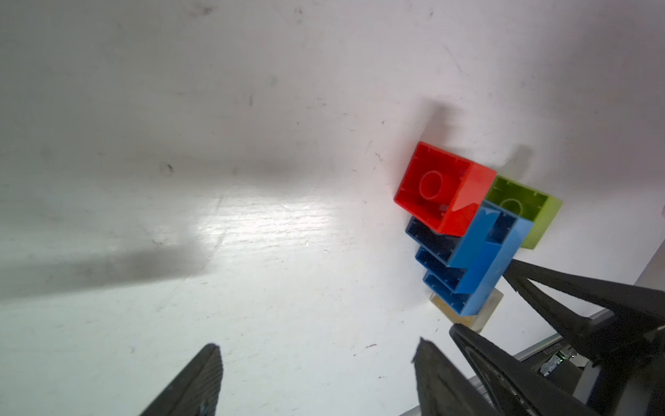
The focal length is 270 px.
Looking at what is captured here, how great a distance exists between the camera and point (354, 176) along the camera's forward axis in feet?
0.403

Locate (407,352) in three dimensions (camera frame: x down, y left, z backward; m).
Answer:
(0.109, -0.060, -0.224)

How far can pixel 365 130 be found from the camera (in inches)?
4.51

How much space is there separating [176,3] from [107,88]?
2.9cm

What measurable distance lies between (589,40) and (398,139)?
131 millimetres

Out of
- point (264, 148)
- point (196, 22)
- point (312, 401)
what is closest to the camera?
point (196, 22)

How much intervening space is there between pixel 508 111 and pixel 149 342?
20.4 centimetres

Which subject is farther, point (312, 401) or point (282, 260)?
point (312, 401)

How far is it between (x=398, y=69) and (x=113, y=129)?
101mm

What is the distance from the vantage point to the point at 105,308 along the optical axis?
0.098 m

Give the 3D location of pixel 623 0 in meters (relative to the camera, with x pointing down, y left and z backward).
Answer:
(-0.108, -0.161, -0.155)

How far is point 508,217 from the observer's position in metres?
0.138

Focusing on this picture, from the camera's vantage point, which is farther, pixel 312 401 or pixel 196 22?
pixel 312 401

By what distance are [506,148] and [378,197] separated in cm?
9.0

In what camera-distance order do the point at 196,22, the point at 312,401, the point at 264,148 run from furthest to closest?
the point at 312,401 → the point at 264,148 → the point at 196,22

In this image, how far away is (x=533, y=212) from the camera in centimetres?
15.8

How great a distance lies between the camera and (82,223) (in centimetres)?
8.3

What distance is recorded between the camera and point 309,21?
87mm

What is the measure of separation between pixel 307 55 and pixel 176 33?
4.0 centimetres

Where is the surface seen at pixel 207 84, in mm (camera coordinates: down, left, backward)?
(-36, 39, -82)

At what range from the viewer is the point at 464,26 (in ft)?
0.374

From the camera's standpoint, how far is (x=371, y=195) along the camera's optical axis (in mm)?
133

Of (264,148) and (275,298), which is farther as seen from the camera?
(275,298)
